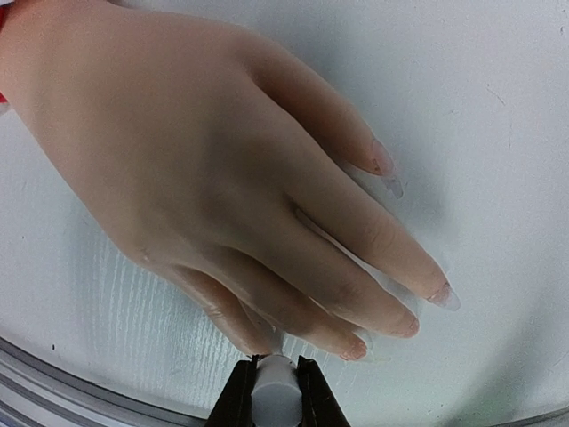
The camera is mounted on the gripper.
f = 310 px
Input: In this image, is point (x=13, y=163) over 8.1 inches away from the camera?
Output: Nope.
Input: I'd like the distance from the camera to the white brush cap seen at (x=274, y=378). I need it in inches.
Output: About 2.9 inches.
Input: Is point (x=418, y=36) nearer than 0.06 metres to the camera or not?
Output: Nope.
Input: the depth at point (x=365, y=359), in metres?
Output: About 0.129 metres.
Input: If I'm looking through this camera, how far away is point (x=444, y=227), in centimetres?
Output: About 12.2 centimetres.
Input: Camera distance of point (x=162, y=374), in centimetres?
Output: About 12.6 centimetres.
